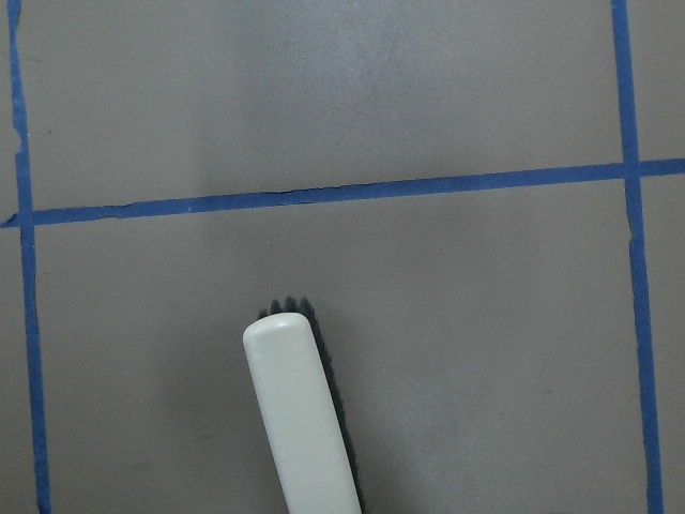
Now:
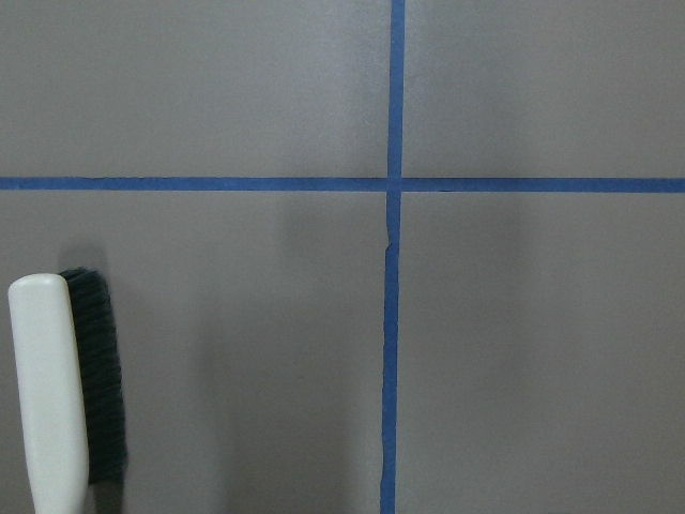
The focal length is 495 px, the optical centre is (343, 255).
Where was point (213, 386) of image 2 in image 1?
[450, 411]
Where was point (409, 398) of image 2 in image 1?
[669, 402]
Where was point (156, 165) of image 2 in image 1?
[353, 171]
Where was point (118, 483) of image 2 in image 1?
out of view
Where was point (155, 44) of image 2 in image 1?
[333, 30]
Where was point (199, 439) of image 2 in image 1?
[441, 470]
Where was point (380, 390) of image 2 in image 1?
[637, 396]
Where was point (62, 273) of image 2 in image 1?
[259, 304]
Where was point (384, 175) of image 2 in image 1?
[619, 160]
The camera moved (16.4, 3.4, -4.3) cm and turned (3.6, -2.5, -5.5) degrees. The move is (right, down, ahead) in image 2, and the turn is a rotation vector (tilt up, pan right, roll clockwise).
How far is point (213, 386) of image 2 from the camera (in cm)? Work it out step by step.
Match in image 1: (450, 411)
Lens distortion: small
Without the rotation = (450, 411) rotated by (-3.6, 2.5, 5.5) degrees = (458, 459)
Shift in x = 458 - 213 = 245 px
Pixels from centre = 458 - 343 = 115 px
Depth = (focal length · move right - pixels from centre · move ahead) / shift = (495 · 16.4 - 115 · (-4.3)) / 245 = (8118 - (-494.5)) / 245 = 8612.5 / 245 = 35.2 cm
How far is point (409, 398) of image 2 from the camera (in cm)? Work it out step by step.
Match in image 1: (669, 402)
Lens distortion: small
Without the rotation = (669, 402) rotated by (-3.6, 2.5, 5.5) degrees = (691, 475)
Shift in x = 691 - 409 = 282 px
Pixels from centre = 691 - 343 = 348 px
Depth = (focal length · move right - pixels from centre · move ahead) / shift = (495 · 16.4 - 348 · (-4.3)) / 282 = (8118 - (-1496.4)) / 282 = 9614.4 / 282 = 34.1 cm
